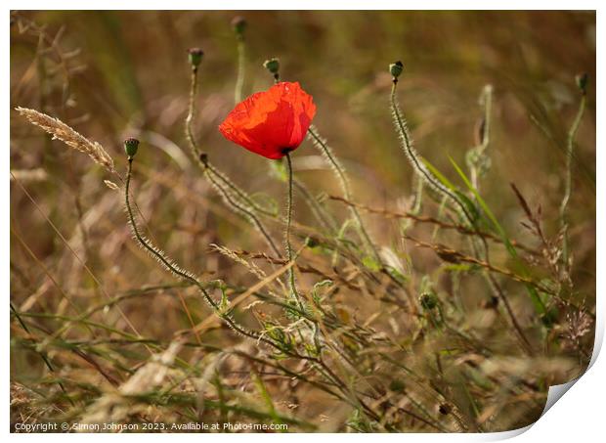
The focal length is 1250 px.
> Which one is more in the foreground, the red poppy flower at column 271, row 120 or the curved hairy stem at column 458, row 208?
red poppy flower
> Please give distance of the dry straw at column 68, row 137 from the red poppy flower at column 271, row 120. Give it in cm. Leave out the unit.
13.6
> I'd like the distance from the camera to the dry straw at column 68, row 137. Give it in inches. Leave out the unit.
32.9
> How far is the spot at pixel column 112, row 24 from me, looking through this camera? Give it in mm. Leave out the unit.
1357
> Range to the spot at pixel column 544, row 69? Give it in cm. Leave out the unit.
130.6
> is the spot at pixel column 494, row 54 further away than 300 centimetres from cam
no
